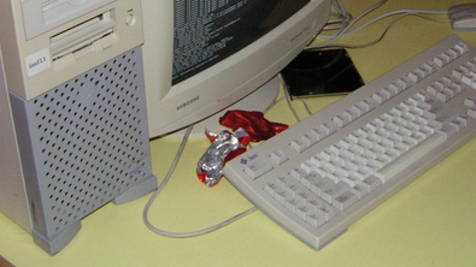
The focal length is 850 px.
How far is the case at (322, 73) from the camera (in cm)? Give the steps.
Endpoints: (281, 76), (358, 71)
True span ≈ 12.6 cm
Span in the image = √((358 - 281)² + (76 - 71)²) = 77 px
Depth = focal length × true span / span in the image = 850 × 12.6 / 77 = 139.1 cm
